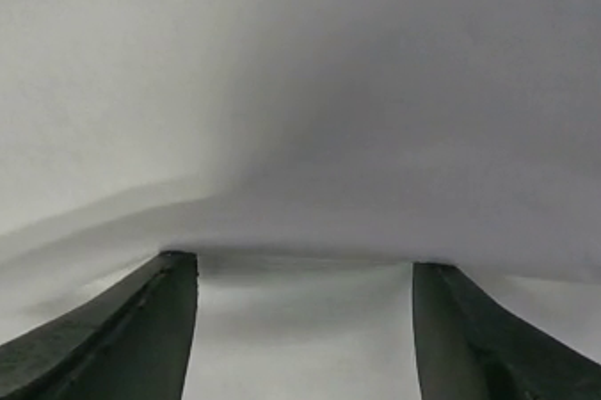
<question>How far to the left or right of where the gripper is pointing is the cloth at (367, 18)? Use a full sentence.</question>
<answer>Measured sideways from the fingers, the position of the cloth at (367, 18) is 13 mm right.</answer>
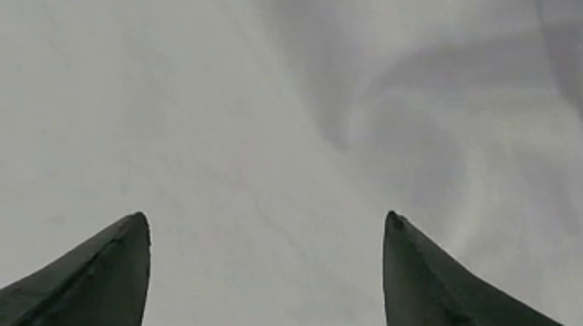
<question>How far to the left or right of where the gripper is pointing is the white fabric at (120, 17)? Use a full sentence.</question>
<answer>Measured sideways from the fingers, the position of the white fabric at (120, 17) is 54 mm left.</answer>
